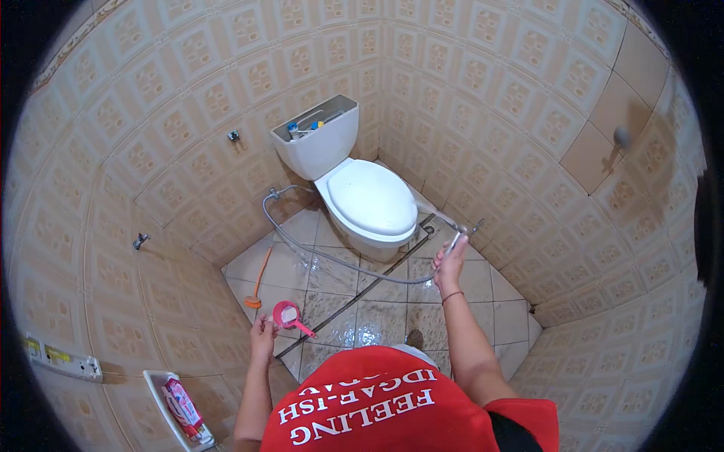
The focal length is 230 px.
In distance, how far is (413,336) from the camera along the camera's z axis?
1223mm

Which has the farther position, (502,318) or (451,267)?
(502,318)

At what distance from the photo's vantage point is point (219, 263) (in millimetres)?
1308

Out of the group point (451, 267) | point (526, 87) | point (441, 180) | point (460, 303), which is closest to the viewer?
point (460, 303)

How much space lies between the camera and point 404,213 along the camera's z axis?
106.6 cm

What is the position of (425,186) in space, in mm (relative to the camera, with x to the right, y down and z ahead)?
(470, -288, 1538)

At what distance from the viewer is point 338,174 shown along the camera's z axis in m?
1.184

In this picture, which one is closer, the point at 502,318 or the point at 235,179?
the point at 235,179

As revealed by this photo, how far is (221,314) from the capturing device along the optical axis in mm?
925

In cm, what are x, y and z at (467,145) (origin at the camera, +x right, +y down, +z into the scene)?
(56.7, -42.5, 105.0)

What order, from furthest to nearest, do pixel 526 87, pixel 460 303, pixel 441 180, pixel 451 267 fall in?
pixel 441 180 > pixel 526 87 > pixel 451 267 > pixel 460 303

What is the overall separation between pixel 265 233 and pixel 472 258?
1.437m

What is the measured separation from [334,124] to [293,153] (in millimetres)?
232

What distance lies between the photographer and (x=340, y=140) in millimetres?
1118

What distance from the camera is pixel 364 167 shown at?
1.174 metres

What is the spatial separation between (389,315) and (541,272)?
0.968m

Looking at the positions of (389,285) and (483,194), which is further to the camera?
(389,285)

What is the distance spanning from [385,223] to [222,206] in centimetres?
85.5

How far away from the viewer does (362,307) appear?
132.8 cm

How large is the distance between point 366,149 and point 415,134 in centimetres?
39.1

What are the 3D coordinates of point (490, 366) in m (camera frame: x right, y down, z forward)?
(0.231, 0.243, 0.302)

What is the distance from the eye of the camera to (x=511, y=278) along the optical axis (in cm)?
128.3

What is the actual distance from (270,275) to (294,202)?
1.630ft
